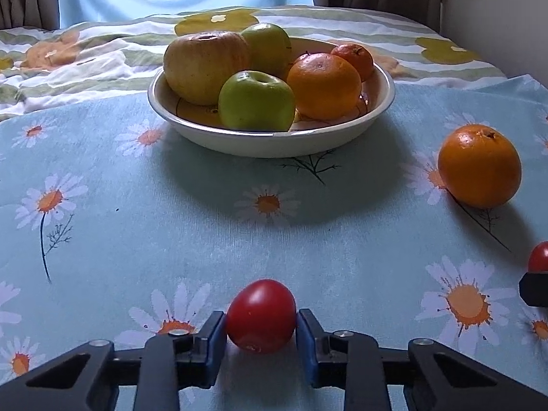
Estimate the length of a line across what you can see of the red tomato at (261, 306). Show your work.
Actual span ≈ 3.2 cm
Opposite edges: (259, 353), (263, 279)
Span in the image = √((263 - 259)² + (353 - 279)²) = 74 px
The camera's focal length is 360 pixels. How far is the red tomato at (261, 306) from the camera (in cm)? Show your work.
Distance from the camera = focal length · actual span / span in the image = 360 · 3.2 / 74 = 15.6 cm
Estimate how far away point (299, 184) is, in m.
0.238
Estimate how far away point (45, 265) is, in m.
0.199
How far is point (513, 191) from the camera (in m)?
0.199
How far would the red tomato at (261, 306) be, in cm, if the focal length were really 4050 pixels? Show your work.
Distance from the camera = focal length · actual span / span in the image = 4050 · 3.2 / 74 = 175.1 cm
